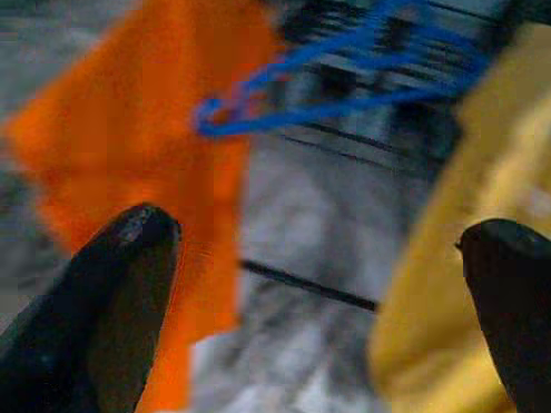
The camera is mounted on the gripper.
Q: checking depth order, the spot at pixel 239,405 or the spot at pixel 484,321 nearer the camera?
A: spot at pixel 484,321
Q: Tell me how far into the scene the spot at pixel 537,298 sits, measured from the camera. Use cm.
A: 8
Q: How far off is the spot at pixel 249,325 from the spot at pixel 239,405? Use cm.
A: 18
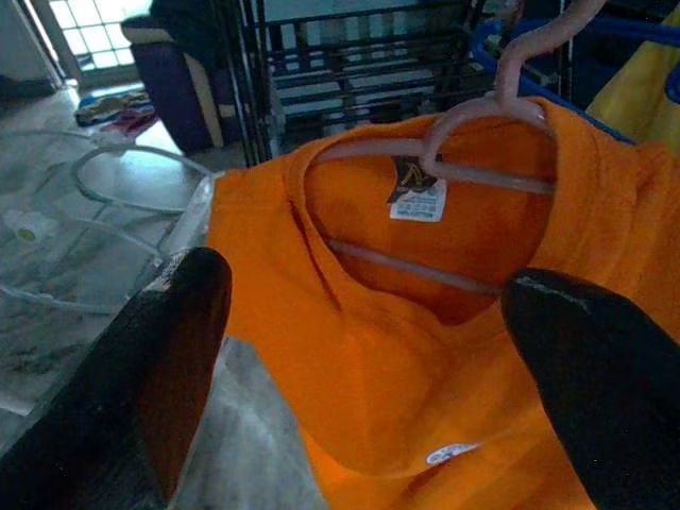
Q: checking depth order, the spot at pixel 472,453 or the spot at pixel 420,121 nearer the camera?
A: spot at pixel 420,121
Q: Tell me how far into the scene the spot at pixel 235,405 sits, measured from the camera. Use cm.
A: 88
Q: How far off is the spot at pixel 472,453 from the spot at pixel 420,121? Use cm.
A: 18
